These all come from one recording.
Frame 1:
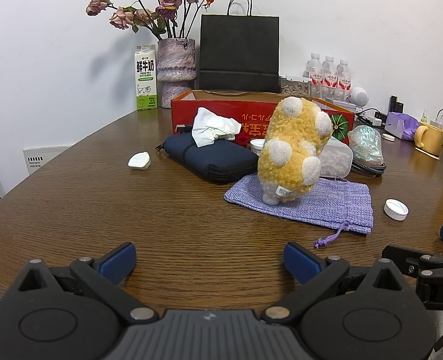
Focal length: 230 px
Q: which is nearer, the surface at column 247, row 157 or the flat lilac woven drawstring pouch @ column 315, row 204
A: flat lilac woven drawstring pouch @ column 315, row 204
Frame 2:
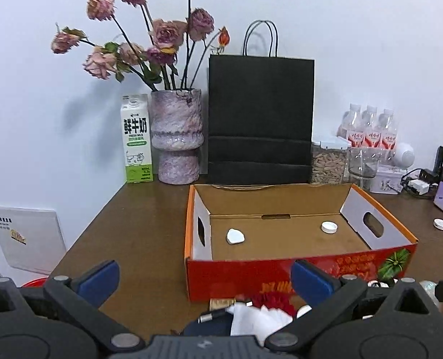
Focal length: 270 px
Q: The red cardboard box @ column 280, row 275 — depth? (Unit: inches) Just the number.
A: 11.8
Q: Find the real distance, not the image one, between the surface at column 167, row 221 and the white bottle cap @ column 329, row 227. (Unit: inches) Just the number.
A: 12.3
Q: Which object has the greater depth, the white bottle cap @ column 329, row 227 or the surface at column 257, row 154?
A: surface at column 257, row 154
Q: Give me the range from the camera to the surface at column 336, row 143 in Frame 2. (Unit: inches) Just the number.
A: 25.3
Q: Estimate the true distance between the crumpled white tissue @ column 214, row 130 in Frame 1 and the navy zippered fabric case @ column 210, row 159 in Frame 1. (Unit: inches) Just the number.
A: 2.0
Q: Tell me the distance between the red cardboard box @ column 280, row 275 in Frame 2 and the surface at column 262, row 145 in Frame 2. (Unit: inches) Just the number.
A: 16.0
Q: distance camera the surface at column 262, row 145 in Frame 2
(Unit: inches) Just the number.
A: 25.8
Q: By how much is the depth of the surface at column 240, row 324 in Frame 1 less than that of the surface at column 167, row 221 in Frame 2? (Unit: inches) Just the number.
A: 18.2
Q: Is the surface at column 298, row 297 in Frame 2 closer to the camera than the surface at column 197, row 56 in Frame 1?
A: yep
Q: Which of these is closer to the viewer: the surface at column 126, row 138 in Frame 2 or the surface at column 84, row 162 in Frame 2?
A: surface at column 126, row 138 in Frame 2
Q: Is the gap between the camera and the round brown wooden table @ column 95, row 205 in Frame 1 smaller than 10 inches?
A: yep
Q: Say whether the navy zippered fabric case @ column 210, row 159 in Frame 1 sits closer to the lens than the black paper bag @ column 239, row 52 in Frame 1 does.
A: yep
